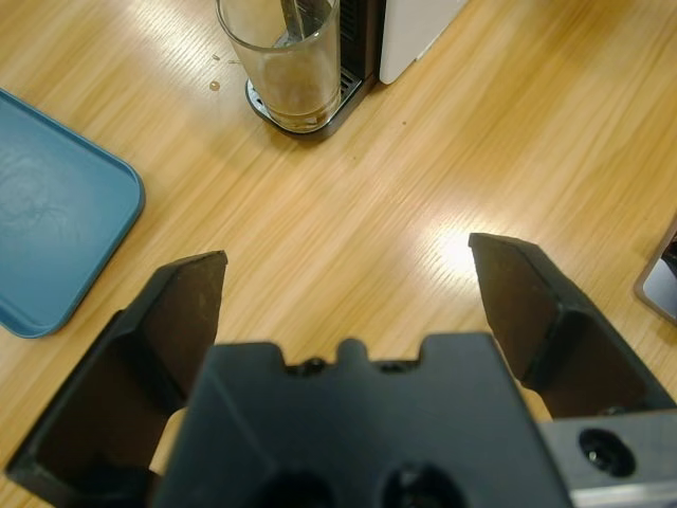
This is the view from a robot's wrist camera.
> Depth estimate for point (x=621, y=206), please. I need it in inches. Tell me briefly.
The estimated depth of point (x=621, y=206) from the camera is 10.6 in.
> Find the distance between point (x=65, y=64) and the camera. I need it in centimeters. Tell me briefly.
From the lens, point (x=65, y=64) is about 29.9 cm away.
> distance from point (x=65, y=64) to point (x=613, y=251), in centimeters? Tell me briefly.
Measured in 3D, the distance from point (x=65, y=64) to point (x=613, y=251) is 54.0 cm.
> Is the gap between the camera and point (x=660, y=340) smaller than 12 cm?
no
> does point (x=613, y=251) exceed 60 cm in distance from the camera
no
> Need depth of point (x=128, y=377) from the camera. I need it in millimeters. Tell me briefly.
The camera is separated from point (x=128, y=377) by 72 mm.
